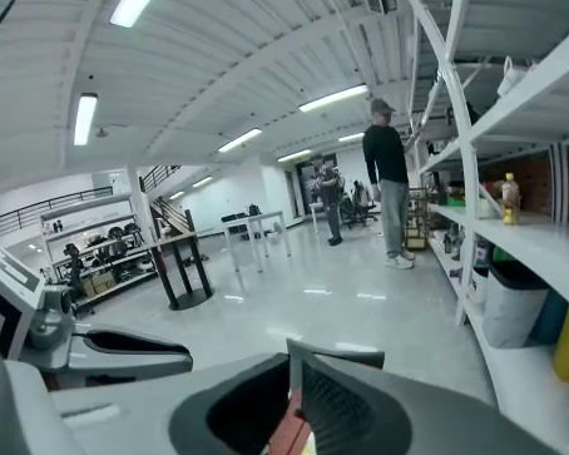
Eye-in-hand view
Depth order question: does pixel (x=336, y=158) come after pixel (x=181, y=157) going away from the camera?
[A] Yes
[B] No
A
Where along the depth axis is pixel (x=211, y=107), counting from the camera?
[A] 5.26 m
[B] 3.13 m
B
How far away from the viewer does pixel (x=267, y=324) sit?
[A] 11.66 m
[B] 5.57 m
[C] 1.27 m
[D] 2.66 m
C
Give me the depth of pixel (x=291, y=198).
[A] 2.37 m
[B] 3.84 m
[C] 1.46 m
[D] 6.23 m
D
